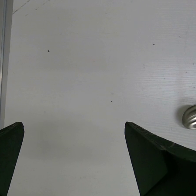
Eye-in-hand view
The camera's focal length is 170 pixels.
Determine how far the end effector tips are from the silver spoon seen at 195,117.
(A) 0.646 metres
(B) 0.268 metres
(C) 0.416 metres
(D) 0.173 metres

B

